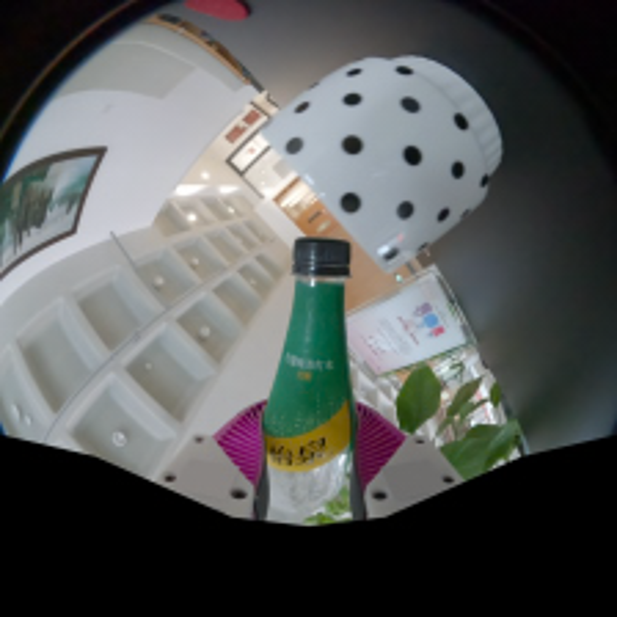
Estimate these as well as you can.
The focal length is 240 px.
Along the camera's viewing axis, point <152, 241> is 3.247 m out.
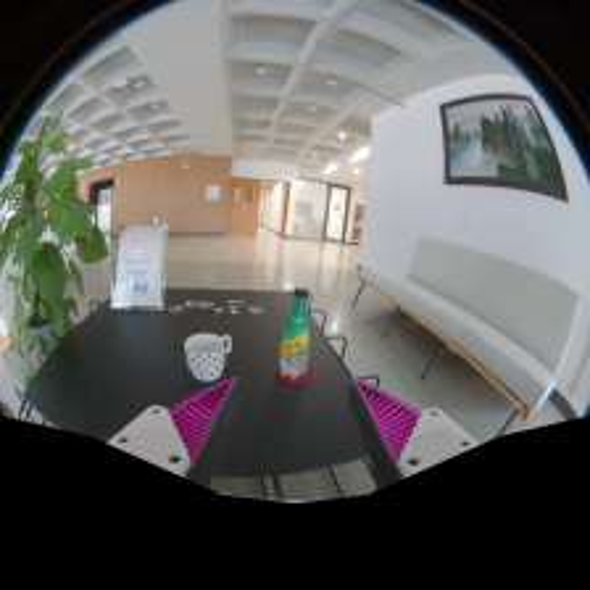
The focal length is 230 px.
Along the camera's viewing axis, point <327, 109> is 3.402 m out.
